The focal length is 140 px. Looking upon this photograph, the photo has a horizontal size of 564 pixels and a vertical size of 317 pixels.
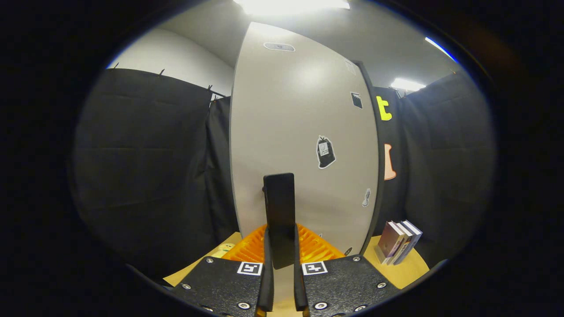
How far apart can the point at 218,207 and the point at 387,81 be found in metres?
2.894

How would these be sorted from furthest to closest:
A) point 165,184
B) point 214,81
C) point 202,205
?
point 214,81 > point 202,205 > point 165,184

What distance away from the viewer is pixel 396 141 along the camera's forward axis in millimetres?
867

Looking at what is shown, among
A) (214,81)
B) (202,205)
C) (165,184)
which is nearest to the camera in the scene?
(165,184)

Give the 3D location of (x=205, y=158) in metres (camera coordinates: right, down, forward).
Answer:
(-0.685, -0.058, 1.092)

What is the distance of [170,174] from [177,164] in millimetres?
113

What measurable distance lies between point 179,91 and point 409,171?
196.7 centimetres

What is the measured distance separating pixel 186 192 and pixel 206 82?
1.394 m

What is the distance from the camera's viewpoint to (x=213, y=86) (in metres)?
1.340

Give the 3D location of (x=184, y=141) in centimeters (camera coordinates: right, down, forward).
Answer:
(-79.1, -20.7, 91.3)

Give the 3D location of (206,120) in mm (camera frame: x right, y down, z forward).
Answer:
(-742, -471, 1147)

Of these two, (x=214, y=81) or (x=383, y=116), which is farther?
(x=214, y=81)

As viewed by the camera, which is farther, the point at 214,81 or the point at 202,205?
the point at 214,81

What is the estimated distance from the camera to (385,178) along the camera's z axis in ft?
2.881

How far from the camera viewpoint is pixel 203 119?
3.636 ft

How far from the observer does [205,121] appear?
1136mm

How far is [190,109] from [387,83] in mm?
2609

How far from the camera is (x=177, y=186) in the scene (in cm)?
81.3

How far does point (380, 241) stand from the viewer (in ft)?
1.477

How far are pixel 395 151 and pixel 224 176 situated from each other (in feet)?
4.456

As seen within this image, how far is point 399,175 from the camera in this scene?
0.842m

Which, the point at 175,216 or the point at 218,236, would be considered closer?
the point at 175,216

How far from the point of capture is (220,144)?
111.3 cm
